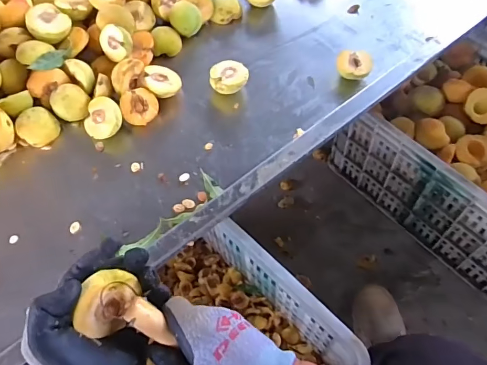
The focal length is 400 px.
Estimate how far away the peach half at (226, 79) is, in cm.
65.8
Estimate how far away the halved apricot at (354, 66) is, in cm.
66.8
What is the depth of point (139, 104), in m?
0.624
